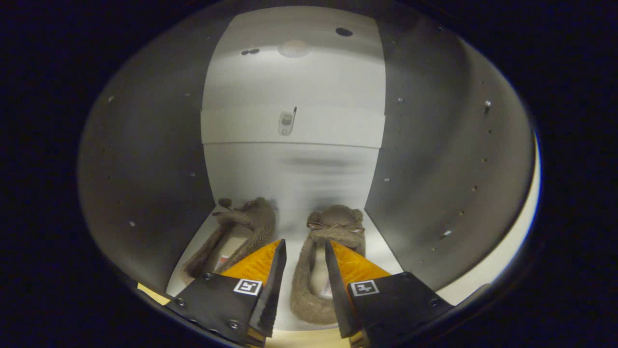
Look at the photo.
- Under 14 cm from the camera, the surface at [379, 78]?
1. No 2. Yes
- 1
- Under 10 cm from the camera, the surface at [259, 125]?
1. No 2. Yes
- 1
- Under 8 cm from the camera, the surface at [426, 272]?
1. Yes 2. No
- 2
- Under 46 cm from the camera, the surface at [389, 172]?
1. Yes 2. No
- 1
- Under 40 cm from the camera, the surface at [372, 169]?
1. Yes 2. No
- 1
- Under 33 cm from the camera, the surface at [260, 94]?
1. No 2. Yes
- 2
